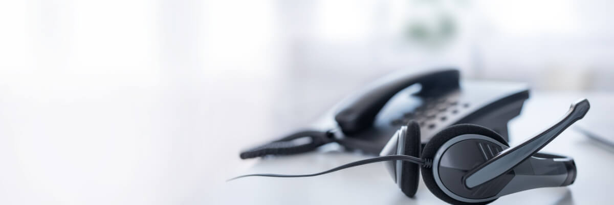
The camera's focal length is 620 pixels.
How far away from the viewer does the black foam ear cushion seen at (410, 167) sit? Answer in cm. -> Depth: 53.4 centimetres.
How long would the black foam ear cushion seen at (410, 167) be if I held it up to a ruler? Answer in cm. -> Around 6.6 centimetres, longest side.
